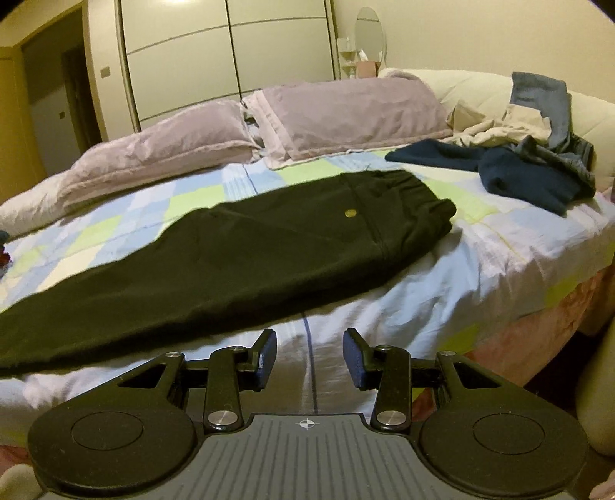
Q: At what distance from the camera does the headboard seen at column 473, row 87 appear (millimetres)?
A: 743 millimetres.
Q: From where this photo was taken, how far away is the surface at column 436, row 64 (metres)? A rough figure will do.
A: 1.05 metres.
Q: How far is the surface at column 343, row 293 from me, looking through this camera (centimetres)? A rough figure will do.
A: 26 centimetres.
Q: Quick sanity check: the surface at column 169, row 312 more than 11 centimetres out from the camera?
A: Yes.
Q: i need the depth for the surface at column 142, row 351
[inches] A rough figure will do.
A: 9 inches.
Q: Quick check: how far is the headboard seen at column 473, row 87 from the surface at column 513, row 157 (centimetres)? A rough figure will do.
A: 54 centimetres.
